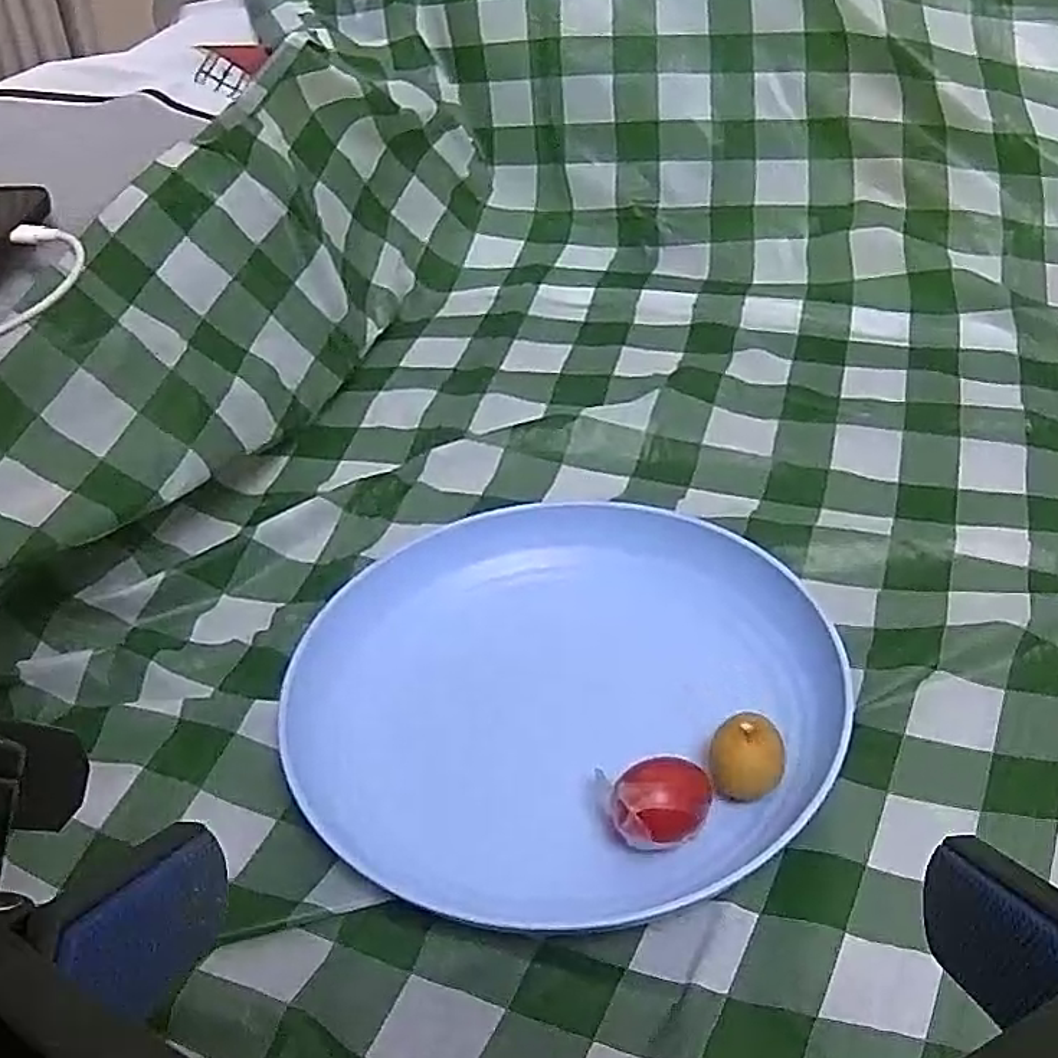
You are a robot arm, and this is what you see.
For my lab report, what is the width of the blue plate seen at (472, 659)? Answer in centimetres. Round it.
Around 20cm, I'd say.
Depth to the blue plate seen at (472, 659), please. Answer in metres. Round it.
0.41m, roughly.
